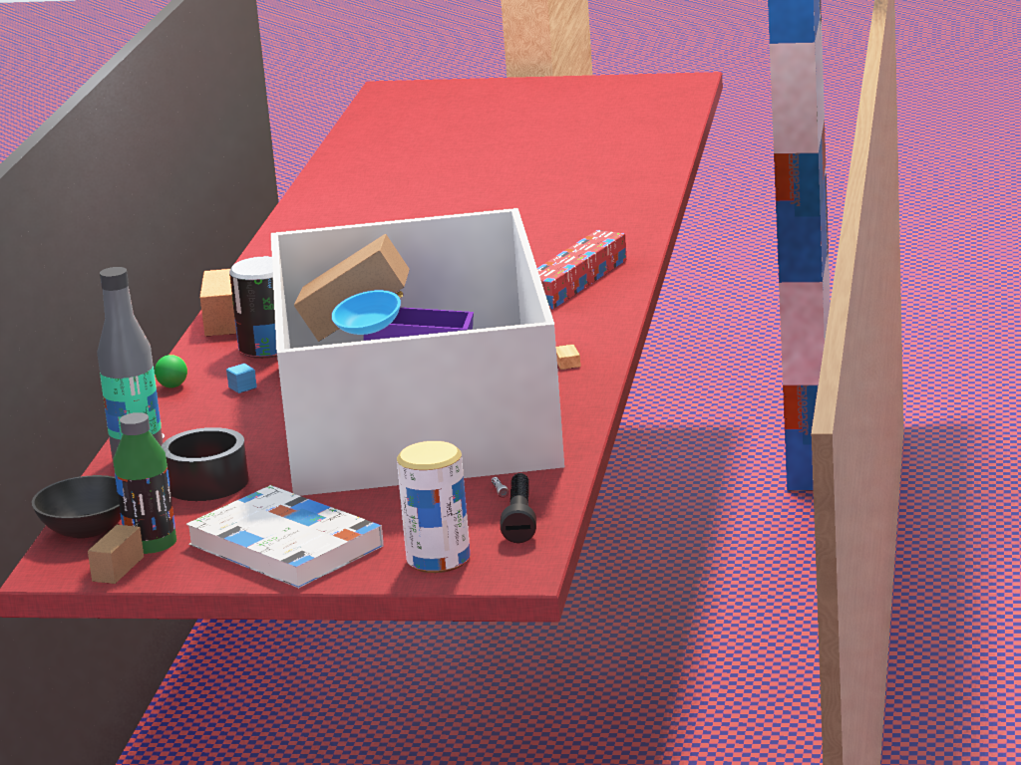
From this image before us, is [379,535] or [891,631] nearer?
[379,535]

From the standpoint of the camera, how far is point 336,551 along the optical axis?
2.83 metres

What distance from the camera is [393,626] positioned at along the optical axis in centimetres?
409.8

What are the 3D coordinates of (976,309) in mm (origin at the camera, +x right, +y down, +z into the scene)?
(867, -136, 5116)

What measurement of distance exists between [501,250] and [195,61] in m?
1.01

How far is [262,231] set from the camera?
3858mm

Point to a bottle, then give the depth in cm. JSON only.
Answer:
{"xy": [144, 484], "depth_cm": 287.6}

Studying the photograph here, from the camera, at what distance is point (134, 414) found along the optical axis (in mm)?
2885

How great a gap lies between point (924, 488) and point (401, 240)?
4.533ft

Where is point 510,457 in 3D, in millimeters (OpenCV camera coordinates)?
(1, 83, 3022)

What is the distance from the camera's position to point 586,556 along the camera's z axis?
4268 mm

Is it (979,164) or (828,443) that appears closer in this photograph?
(828,443)

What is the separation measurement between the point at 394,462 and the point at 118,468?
313mm

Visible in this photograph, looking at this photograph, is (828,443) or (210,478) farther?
(210,478)

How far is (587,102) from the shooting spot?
14.200ft

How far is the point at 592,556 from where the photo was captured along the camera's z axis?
426.7 cm

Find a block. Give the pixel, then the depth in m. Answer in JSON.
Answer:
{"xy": [241, 378], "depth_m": 3.299}

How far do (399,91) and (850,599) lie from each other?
179.0 cm

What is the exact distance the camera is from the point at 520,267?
327.6 centimetres
